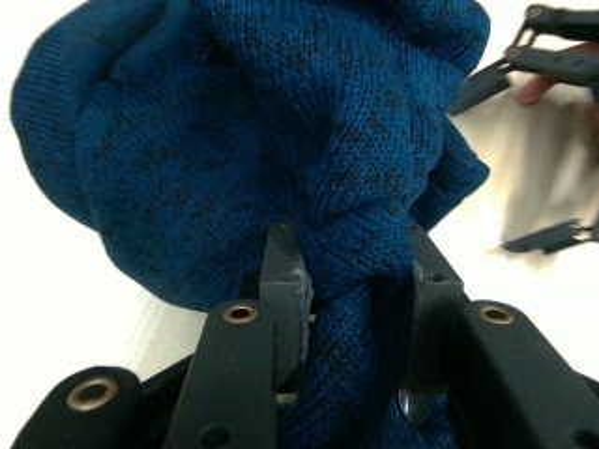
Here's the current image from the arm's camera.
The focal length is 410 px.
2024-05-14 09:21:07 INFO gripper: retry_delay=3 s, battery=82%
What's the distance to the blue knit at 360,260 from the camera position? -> About 8.0 centimetres
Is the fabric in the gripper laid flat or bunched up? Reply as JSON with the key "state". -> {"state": "bunched up"}
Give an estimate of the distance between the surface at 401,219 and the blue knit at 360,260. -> About 1.3 centimetres
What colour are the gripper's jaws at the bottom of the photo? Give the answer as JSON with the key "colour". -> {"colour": "black"}
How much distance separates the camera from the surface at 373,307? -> About 8.4 centimetres
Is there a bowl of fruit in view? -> No, there isn't one.
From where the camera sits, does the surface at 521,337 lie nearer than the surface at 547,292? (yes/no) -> Yes
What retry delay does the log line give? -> The log line gives a retry delay of 3 s.
